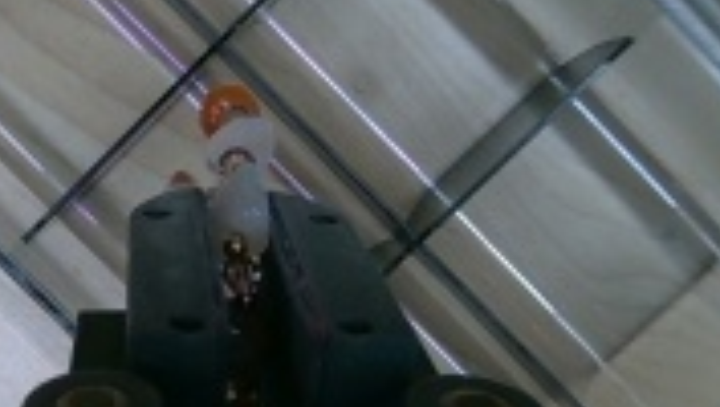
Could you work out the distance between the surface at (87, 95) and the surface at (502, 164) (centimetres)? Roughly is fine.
10

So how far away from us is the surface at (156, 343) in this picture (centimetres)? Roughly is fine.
8

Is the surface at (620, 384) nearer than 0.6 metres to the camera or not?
Yes.

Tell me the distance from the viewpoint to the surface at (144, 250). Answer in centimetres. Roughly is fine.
9

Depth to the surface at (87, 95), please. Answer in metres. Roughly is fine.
0.20

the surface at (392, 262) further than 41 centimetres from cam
No.

